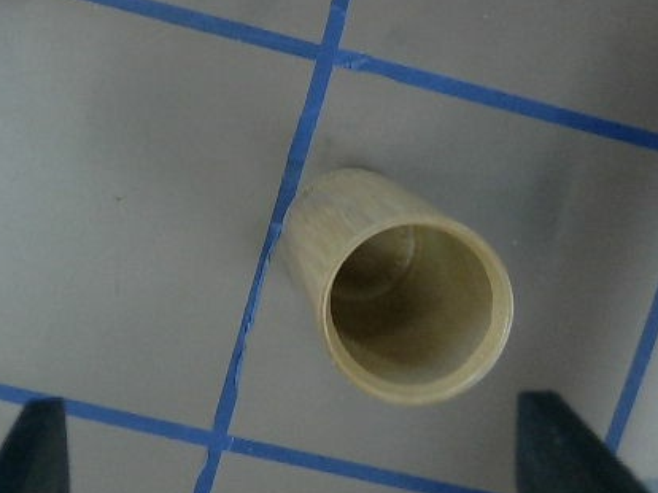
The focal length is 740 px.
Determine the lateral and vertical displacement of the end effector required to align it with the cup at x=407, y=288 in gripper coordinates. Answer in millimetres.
Right by 83 millimetres, down by 48 millimetres.
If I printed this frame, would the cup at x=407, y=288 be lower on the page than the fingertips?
No.
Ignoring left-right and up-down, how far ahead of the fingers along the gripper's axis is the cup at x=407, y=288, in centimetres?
24.0 centimetres.
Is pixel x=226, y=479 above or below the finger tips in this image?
Below.
